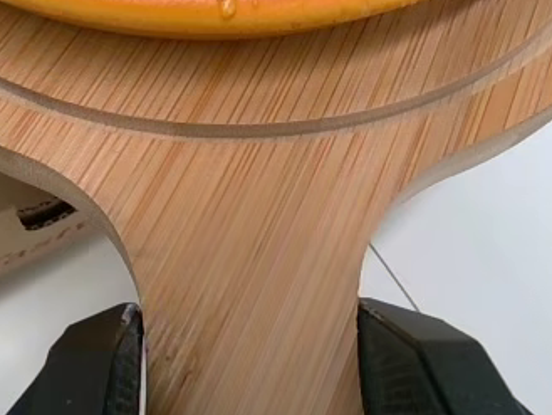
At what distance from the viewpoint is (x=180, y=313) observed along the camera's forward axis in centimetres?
9.4

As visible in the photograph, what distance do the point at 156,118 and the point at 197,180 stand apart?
0.044ft

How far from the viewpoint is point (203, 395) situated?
0.289 feet

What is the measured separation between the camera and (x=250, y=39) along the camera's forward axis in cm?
11.9

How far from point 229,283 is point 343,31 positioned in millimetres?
52

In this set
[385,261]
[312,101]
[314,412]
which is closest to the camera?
[314,412]

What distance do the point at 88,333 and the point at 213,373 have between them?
0.75 inches

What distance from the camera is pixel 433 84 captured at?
0.12 metres

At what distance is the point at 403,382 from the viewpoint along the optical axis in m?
0.08

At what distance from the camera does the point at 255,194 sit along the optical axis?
0.11 metres

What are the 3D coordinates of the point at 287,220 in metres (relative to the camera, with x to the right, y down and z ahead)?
(0.002, 0.002, 0.104)

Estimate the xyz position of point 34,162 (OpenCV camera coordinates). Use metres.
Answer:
(-0.041, -0.008, 0.109)

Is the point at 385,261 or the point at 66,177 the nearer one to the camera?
the point at 66,177

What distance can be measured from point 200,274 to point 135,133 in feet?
0.10

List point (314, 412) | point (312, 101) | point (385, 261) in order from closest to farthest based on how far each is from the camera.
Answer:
point (314, 412), point (312, 101), point (385, 261)

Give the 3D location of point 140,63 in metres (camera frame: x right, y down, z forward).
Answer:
(-0.024, -0.025, 0.115)

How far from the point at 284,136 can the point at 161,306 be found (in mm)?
37

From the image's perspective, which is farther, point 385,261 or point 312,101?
point 385,261

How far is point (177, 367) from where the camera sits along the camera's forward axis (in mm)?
90

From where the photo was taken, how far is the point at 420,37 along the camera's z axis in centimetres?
12.4

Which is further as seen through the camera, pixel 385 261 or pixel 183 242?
pixel 385 261

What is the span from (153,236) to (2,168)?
0.04 m

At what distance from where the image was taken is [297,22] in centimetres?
10.6
